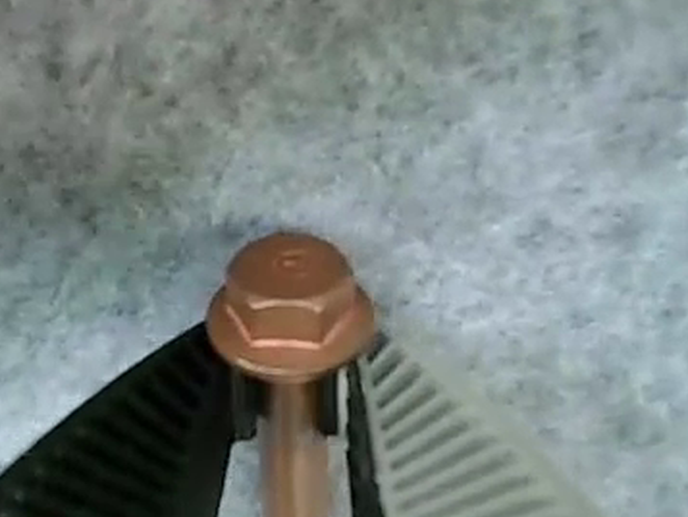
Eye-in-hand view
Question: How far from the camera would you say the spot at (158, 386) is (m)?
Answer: 0.106 m

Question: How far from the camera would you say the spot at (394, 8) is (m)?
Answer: 0.095 m

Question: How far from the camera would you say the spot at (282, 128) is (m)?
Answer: 0.103 m

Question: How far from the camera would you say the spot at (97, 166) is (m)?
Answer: 0.105 m

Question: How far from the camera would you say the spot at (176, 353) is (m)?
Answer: 0.112 m

